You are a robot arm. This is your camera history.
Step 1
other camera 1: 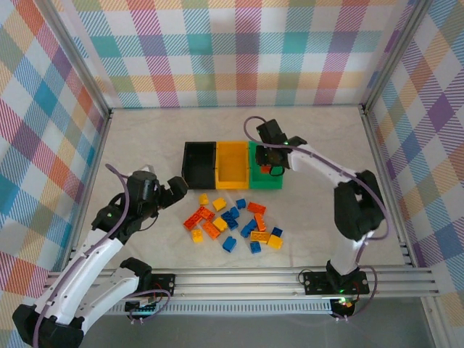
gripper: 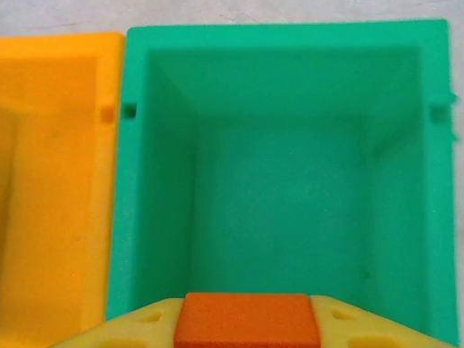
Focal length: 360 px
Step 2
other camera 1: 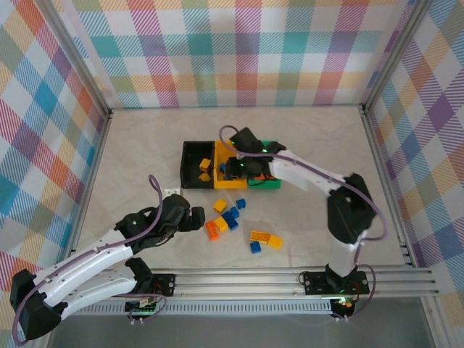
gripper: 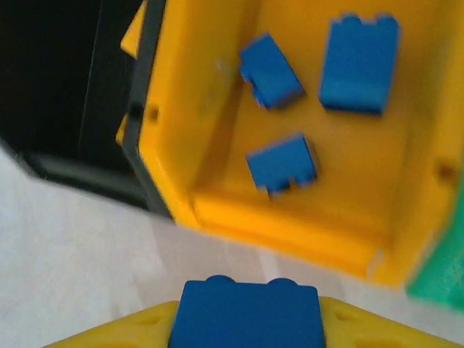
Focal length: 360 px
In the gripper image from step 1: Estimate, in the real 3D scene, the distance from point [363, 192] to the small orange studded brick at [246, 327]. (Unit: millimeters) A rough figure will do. 143
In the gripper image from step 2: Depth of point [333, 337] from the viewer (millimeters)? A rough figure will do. 68
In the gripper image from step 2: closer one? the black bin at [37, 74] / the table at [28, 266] black bin
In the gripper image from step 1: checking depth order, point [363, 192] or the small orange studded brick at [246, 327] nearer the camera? small orange studded brick at [246, 327]
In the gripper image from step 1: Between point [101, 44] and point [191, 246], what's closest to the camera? point [101, 44]
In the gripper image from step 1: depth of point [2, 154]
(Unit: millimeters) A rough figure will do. 222
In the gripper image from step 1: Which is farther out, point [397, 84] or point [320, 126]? point [320, 126]
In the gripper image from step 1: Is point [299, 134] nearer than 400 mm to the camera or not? Yes
